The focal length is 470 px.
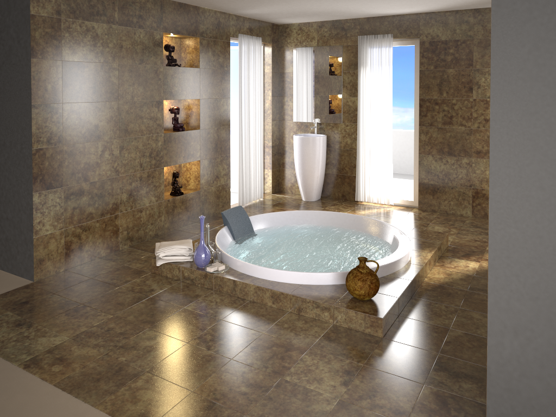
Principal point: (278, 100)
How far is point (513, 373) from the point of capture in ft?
6.50

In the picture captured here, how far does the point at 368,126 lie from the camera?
625 centimetres

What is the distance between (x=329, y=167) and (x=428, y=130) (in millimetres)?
1485

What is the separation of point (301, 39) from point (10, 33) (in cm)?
389

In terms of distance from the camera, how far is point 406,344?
2844mm

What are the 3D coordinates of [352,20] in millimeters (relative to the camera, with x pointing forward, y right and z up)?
(6372, 1014, 1089)

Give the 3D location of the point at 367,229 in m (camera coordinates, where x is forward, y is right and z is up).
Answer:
(4.79, 0.91, -1.32)

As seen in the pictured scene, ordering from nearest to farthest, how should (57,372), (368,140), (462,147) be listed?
(57,372), (462,147), (368,140)

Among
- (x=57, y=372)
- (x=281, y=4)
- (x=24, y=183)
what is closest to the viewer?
(x=57, y=372)

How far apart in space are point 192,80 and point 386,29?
2.61 m

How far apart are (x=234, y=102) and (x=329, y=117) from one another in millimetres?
1478

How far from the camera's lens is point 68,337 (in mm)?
2918

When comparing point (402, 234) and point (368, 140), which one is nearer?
point (402, 234)

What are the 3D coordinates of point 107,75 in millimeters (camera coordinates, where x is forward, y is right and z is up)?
(4350, -1578, 230)

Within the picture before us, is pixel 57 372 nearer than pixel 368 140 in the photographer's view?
Yes

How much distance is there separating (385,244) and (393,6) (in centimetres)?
266

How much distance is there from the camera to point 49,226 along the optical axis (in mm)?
3868

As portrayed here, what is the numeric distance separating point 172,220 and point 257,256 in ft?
4.58

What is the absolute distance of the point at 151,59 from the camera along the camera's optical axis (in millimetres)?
4815

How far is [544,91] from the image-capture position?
1.90 metres

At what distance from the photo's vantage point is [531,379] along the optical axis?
1947 mm

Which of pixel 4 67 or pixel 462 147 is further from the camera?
pixel 462 147

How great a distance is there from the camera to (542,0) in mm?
1897
